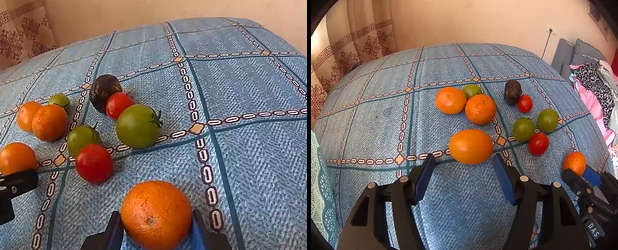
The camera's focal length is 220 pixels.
Depth-wise, which is further back, the spot at (173, 28) or the spot at (300, 39)? the spot at (300, 39)
Depth-wise, which is further back, the spot at (299, 174) or the rough-skinned orange located at (155, 215)? the spot at (299, 174)
Depth-wise, which is further back, the spot at (172, 99) or the spot at (18, 65)? the spot at (18, 65)
Depth-wise, which is further back, the spot at (44, 163) or the spot at (9, 179)? the spot at (44, 163)
Measure how far the rough-skinned orange located at (155, 215) and the spot at (44, 163) are from each other. about 14.2 centimeters
Distance between the spot at (173, 28) and the spot at (172, 99) please about 25.2 centimeters
How much distance lies between the spot at (18, 65) and the spot at (300, 39), point to point? about 135.3 centimeters
